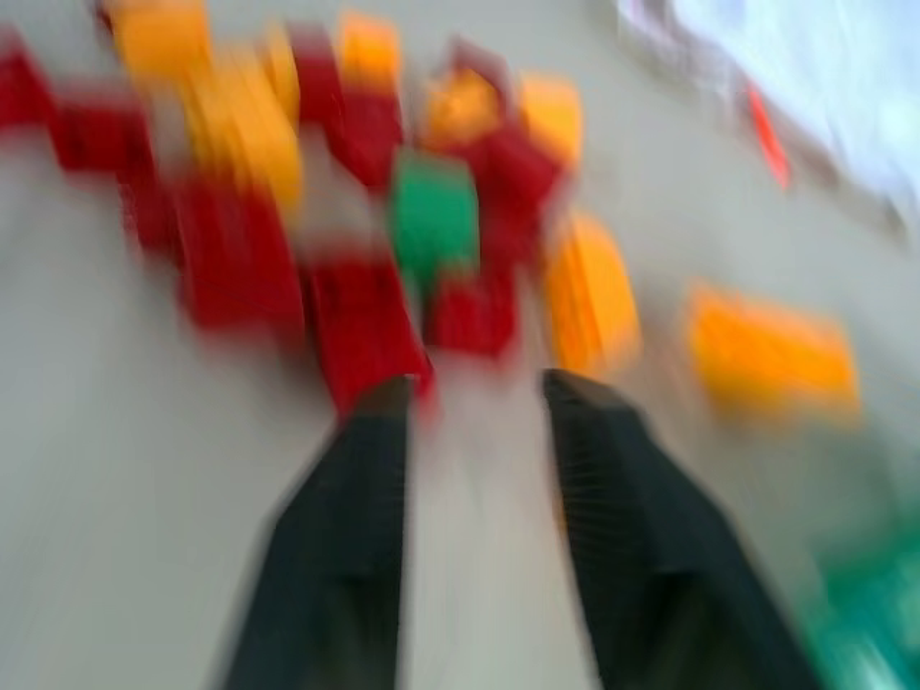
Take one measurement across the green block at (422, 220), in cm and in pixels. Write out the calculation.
Actual size ≈ 3.3 cm
Edge pixels: (390, 220), (477, 220)
Size in the image = 477 - 390 = 87 px
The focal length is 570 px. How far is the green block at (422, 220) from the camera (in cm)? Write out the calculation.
Depth = focal length × actual size / size in the image = 570 × 3.3 / 87 = 21.6 cm
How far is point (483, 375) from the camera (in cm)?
21.5
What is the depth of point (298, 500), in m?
0.07
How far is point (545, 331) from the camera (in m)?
0.23
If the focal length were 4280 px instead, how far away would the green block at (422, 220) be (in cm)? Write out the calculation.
Depth = focal length × actual size / size in the image = 4280 × 3.3 / 87 = 162.3 cm
